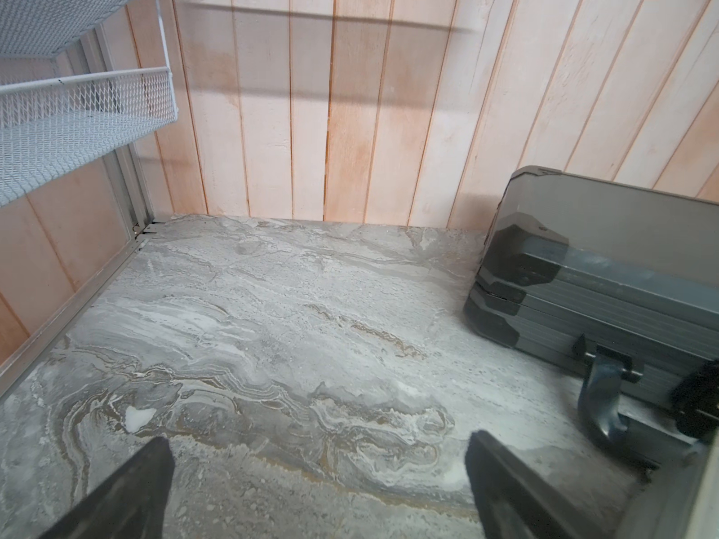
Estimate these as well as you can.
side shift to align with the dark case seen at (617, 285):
0.199 m right
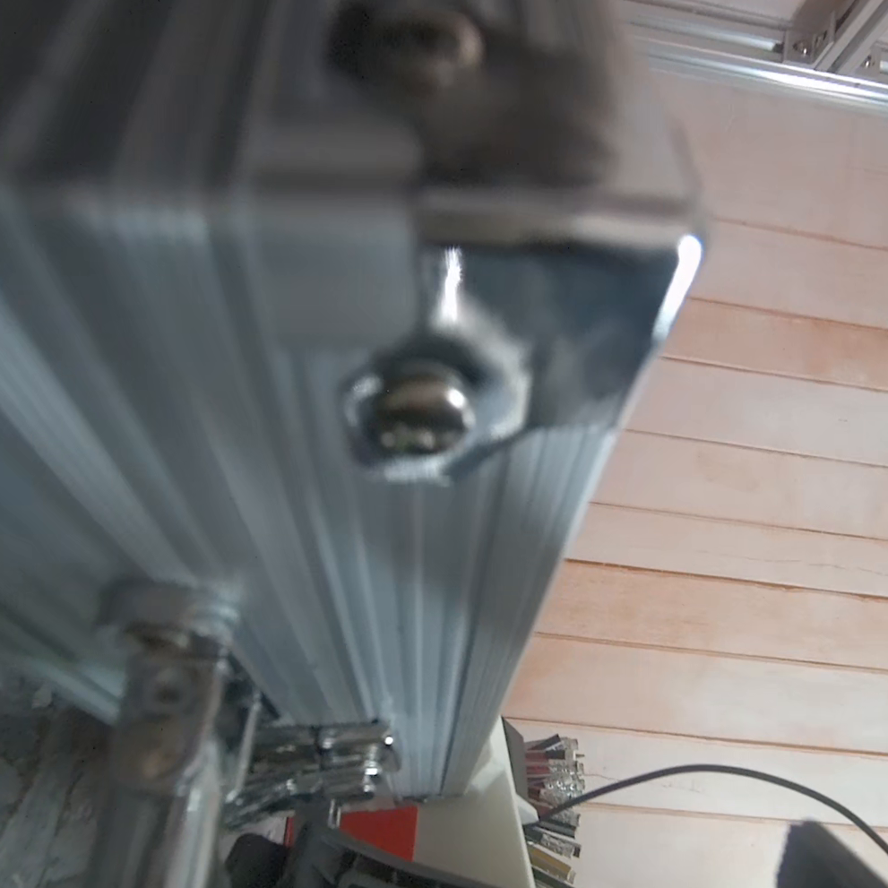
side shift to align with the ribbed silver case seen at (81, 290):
0.025 m left
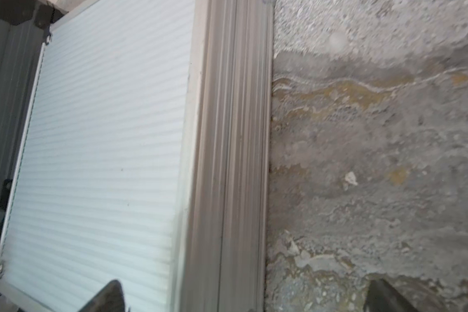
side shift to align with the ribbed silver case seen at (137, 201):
0.056 m left
